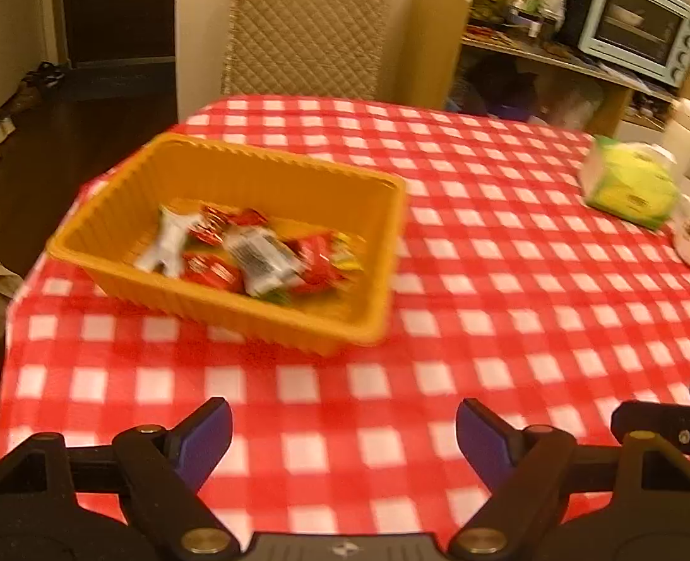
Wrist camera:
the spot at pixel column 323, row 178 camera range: 46.0 cm
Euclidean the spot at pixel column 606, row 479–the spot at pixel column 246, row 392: 28.8 cm
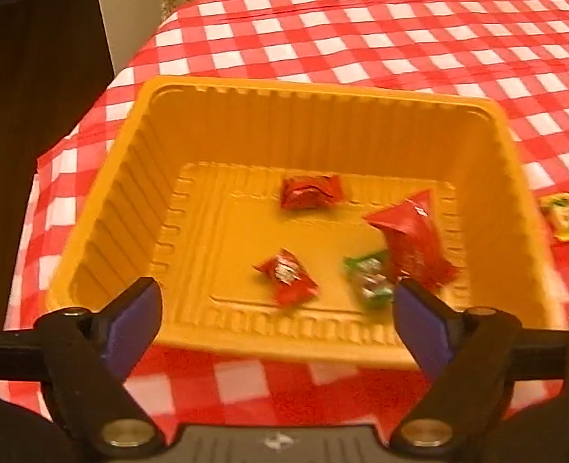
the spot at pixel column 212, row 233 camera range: 35.5 cm
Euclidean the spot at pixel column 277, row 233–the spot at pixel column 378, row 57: 24.5 cm
